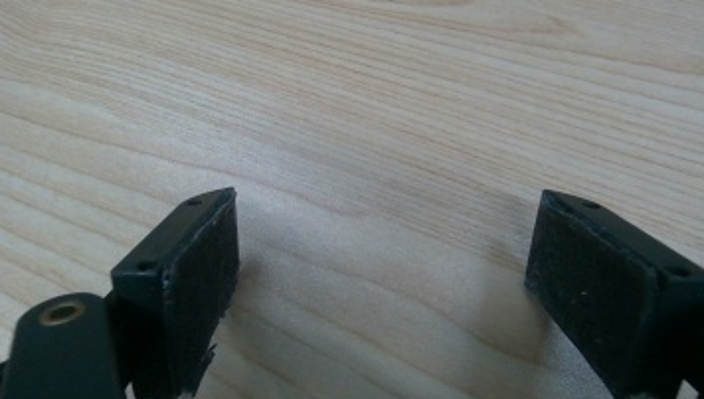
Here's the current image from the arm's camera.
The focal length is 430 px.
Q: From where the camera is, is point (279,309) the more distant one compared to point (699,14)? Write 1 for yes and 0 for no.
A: 0
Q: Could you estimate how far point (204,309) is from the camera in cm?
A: 7.6 cm.
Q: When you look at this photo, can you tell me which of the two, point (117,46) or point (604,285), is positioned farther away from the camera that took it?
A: Point (117,46).
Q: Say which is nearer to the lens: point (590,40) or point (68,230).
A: Point (68,230).
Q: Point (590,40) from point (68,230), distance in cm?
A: 17.1 cm.
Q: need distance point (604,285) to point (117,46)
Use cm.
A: 15.4 cm.
